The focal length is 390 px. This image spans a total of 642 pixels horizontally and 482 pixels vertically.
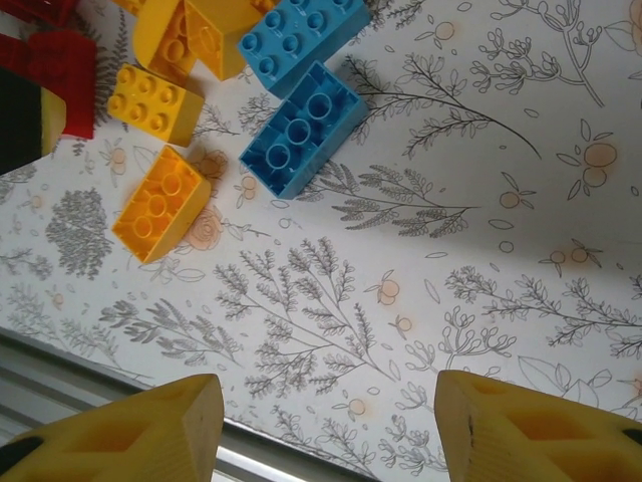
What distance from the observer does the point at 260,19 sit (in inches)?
8.16

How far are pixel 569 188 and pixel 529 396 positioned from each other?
5.55 inches

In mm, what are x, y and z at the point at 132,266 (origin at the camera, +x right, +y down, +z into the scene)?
(-127, 17, 258)

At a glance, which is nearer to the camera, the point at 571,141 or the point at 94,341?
the point at 571,141

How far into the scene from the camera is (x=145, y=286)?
25.6 centimetres

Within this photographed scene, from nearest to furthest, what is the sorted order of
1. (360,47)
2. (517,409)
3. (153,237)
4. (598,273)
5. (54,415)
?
(517,409) → (598,273) → (360,47) → (153,237) → (54,415)

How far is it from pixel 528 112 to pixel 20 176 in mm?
335

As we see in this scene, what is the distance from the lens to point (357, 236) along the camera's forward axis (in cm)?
21.2

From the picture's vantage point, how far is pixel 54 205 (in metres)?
0.276

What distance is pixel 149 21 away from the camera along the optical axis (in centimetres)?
20.7

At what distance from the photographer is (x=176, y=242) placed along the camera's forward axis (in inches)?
9.46

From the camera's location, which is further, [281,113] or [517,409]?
[281,113]

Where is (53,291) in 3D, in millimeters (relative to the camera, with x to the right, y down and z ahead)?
(-196, 37, 281)

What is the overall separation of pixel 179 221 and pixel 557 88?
0.205 m

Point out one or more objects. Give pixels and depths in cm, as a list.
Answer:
- blue brick (304, 131): 20.5 cm

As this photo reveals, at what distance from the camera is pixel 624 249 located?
0.176m

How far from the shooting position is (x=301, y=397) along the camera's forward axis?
0.227 meters

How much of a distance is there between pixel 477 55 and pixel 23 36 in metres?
0.306
